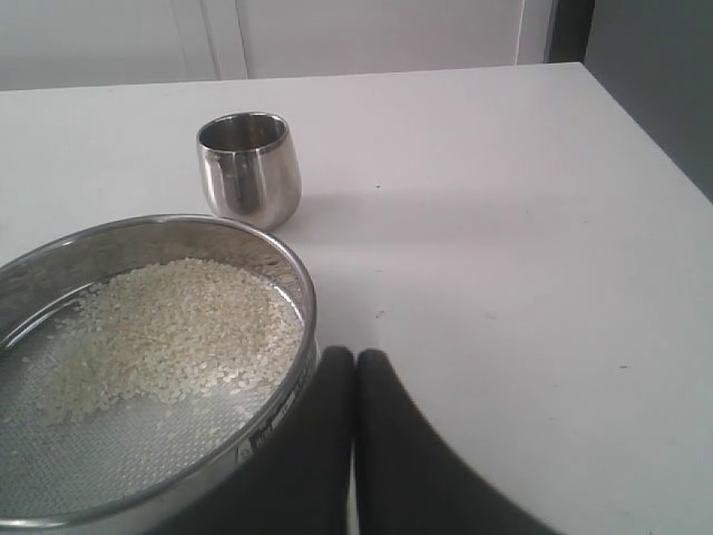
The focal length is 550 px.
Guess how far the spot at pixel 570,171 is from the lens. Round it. 49 cm or so.
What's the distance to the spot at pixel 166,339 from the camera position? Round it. Its depth is about 33 cm.
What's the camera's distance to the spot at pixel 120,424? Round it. The depth is 30 cm.
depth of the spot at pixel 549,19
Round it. The depth is 106 cm.
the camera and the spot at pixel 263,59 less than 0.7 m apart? no
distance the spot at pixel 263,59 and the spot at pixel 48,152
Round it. Roughly 62 cm.
